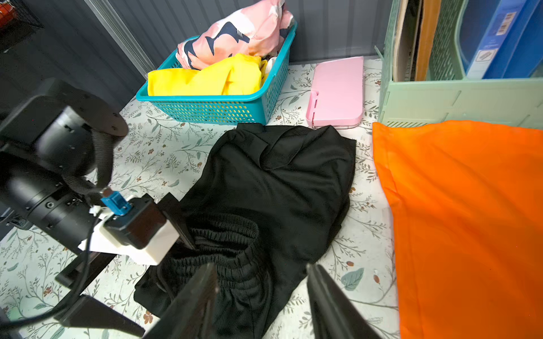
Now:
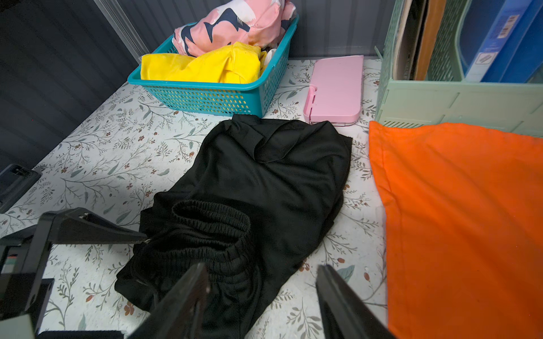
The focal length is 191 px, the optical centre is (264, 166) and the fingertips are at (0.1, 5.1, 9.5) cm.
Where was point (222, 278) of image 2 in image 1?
[234, 285]
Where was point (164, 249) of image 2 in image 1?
[179, 257]
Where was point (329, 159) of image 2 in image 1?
[334, 163]
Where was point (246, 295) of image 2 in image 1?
[258, 300]
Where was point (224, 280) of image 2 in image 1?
[236, 287]
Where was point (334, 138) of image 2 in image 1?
[337, 142]
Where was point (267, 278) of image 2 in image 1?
[278, 284]
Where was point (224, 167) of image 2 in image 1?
[232, 177]
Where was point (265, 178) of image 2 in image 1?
[272, 185]
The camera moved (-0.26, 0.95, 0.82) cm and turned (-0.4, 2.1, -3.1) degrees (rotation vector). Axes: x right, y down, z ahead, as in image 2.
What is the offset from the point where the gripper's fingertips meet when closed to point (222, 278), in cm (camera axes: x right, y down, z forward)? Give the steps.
In image 1: (234, 285)
Lens distortion: small
Corrected for the turn = (234, 285) rotated by (0.4, -2.1, 3.1) degrees = (221, 282)
Shift in y = 282 - 278 = 4 px, too small to triangulate
Depth: about 23.5 cm
Right of the camera: about -5.2 cm
Down from the camera: about 13.0 cm
From the fingertips = (right, down, depth) - fingertips = (-5.2, 13.0, 23.5) - (0.1, 5.1, 9.5) = (-5.3, 7.9, 14.0) cm
Between the fingers? no
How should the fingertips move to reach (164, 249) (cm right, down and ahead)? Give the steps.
In image 1: (179, 257)
Lens distortion: small
Corrected for the turn = (179, 257) rotated by (0.4, -2.1, 3.1) degrees = (166, 252)
Shift in y = 252 - 249 = 3 px, too small to triangulate
Depth: about 26.5 cm
Right of the camera: about -13.9 cm
Down from the camera: about 10.8 cm
From the fingertips = (right, down, depth) - fingertips = (-13.9, 10.8, 26.5) - (0.1, 5.1, 9.5) = (-14.0, 5.7, 17.0) cm
Between the fingers? no
